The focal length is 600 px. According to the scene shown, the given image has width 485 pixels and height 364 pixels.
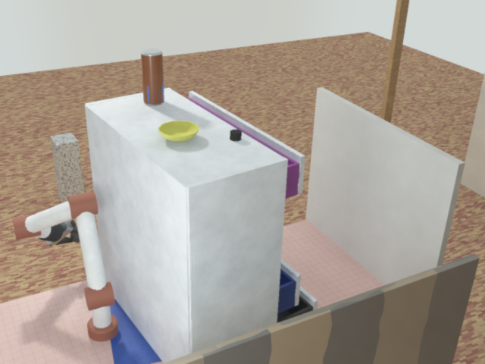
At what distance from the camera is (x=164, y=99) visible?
1550 mm

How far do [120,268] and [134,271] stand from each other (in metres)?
0.101

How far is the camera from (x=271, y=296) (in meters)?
1.408

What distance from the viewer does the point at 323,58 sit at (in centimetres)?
637.8

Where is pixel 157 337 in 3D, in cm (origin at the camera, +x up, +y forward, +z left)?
(-38.7, 148.6, 21.2)

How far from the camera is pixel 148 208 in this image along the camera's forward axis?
132.0 cm

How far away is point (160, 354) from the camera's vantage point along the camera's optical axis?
149.8 cm

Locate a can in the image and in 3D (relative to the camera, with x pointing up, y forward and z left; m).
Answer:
(152, 76), at (0.258, 1.469, 0.221)

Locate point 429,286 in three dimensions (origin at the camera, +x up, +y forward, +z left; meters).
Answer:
(-0.246, 1.411, -0.441)

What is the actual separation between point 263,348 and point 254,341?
0.117ft

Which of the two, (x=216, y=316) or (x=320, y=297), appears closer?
(x=216, y=316)

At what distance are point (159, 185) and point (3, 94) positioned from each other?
14.510ft

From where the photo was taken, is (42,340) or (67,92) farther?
(67,92)

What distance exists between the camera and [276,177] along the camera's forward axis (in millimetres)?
1256

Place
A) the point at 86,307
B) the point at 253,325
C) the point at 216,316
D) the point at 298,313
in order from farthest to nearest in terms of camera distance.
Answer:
the point at 86,307 → the point at 298,313 → the point at 253,325 → the point at 216,316

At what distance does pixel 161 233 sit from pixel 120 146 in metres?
0.230

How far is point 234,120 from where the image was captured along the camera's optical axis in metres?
1.492

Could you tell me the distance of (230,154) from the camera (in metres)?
1.270
